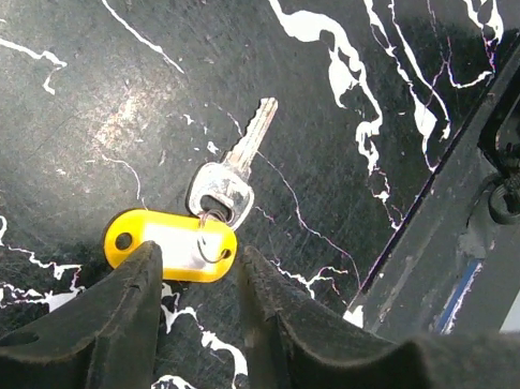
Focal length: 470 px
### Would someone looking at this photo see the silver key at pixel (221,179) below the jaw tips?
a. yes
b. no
b

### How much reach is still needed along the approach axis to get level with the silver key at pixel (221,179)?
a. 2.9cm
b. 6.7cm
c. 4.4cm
a

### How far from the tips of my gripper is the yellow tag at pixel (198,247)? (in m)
0.007m

